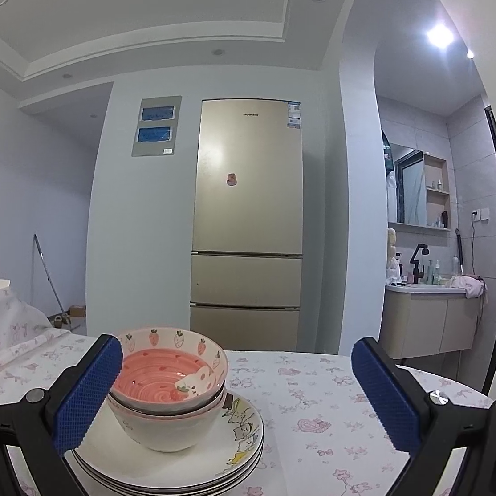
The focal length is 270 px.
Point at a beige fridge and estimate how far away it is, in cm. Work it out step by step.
Position in the image: (247, 255)
Edge pixels: (194, 223), (302, 226)
Span in pixels = √((302 - 194)² + (226 - 223)²) = 108 px
Real span ≈ 50.6 cm
Distance = focal length · real span / span in pixels = 270 · 50.6 / 108 = 126.5 cm
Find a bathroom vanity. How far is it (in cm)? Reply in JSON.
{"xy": [425, 319], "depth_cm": 127.0}
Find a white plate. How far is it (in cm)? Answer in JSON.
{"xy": [232, 442], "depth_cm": 24.3}
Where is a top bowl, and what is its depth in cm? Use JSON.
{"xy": [172, 372], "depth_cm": 28.2}
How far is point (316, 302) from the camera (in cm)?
176.3
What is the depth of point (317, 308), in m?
1.763
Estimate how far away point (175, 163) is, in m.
1.783
